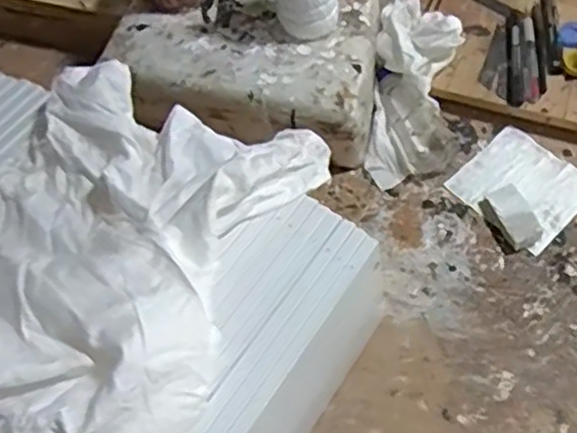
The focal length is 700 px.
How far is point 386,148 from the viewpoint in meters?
0.76

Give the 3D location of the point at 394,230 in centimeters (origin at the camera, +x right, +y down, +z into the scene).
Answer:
(11.1, 1.5, 72.1)

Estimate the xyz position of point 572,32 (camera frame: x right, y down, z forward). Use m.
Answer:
(0.337, -0.220, 0.792)

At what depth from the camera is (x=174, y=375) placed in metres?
0.48

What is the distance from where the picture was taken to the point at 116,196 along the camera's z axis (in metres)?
0.58

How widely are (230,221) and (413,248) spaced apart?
0.732 ft

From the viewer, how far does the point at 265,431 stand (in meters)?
0.52

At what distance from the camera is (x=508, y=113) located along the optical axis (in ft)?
2.51

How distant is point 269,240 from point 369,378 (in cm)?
16.6

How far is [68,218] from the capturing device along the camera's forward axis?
23.36 inches

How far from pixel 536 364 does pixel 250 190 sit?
31.5 cm

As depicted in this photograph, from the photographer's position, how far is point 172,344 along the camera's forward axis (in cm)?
48.3

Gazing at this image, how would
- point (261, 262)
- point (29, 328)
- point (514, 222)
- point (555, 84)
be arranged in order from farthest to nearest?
point (555, 84)
point (514, 222)
point (261, 262)
point (29, 328)

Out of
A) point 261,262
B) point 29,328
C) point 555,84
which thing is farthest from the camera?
point 555,84

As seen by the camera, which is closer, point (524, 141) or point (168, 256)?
point (168, 256)

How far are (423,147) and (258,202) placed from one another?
24.0 cm

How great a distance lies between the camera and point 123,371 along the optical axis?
458 mm

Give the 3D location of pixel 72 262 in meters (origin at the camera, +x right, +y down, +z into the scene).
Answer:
(-0.156, 0.034, 0.543)

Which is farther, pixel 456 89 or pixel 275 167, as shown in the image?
pixel 456 89

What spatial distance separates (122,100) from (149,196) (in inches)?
3.74

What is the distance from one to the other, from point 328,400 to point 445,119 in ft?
1.14

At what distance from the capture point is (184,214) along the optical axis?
55.2 cm

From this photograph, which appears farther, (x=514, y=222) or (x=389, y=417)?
(x=514, y=222)
